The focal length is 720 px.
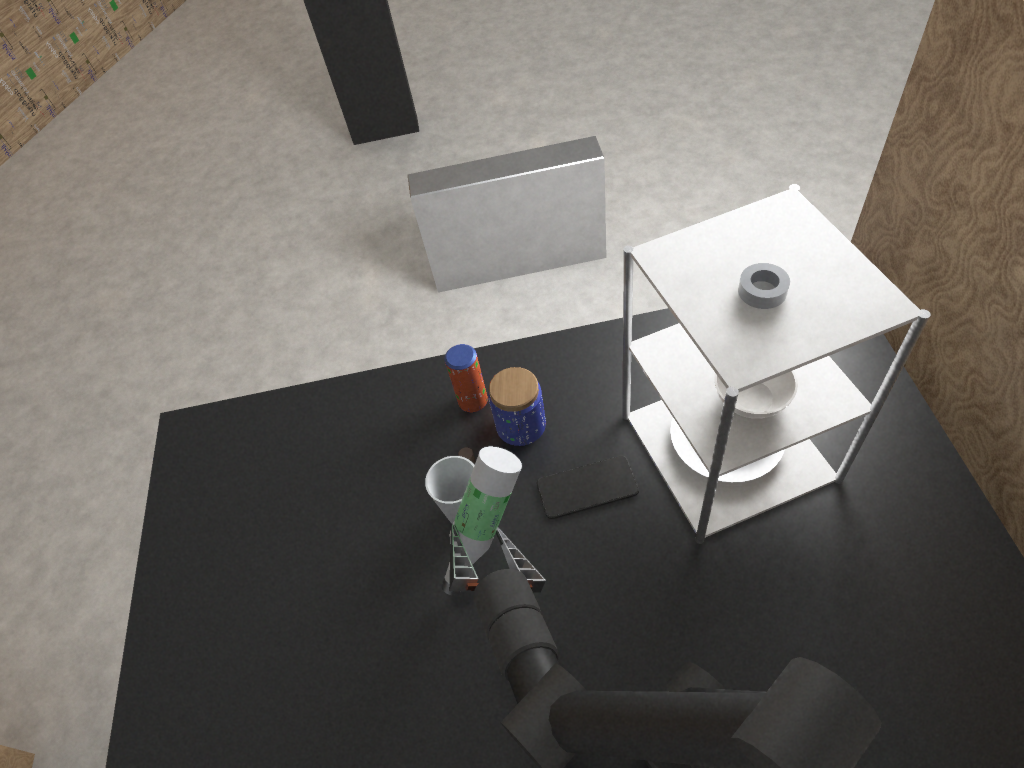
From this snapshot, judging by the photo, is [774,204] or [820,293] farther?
[774,204]

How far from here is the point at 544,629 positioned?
32.69 inches

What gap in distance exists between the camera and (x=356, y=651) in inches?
41.36

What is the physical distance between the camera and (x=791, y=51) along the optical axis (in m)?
3.276

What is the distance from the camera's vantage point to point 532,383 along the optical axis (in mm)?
1148

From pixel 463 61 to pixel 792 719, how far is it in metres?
3.563

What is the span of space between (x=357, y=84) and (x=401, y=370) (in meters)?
2.131

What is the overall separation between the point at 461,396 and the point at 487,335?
129.1 cm

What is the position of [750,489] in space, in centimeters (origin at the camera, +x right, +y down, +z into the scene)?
(36.9, 16.3, 111.7)

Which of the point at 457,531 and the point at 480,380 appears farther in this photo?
the point at 480,380

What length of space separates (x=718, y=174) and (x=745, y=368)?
7.497 feet

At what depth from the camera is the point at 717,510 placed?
43.42 inches

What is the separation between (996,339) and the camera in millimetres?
979

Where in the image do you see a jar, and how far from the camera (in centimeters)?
(517,406), 112.7 centimeters

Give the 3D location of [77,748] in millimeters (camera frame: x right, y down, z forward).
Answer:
(-1119, 939, 1861)

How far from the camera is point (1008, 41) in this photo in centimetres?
85.2

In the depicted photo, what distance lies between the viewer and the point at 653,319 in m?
1.346

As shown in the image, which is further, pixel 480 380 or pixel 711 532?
pixel 480 380
